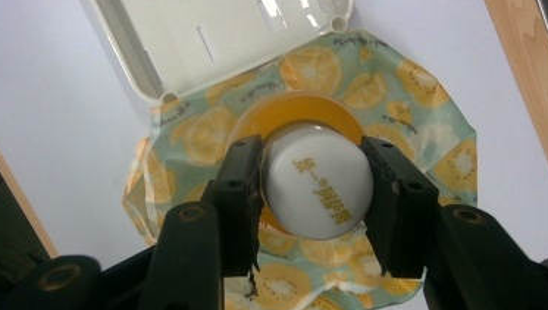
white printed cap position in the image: 319,182
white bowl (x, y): No white bowl in this image.
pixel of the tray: 137,53
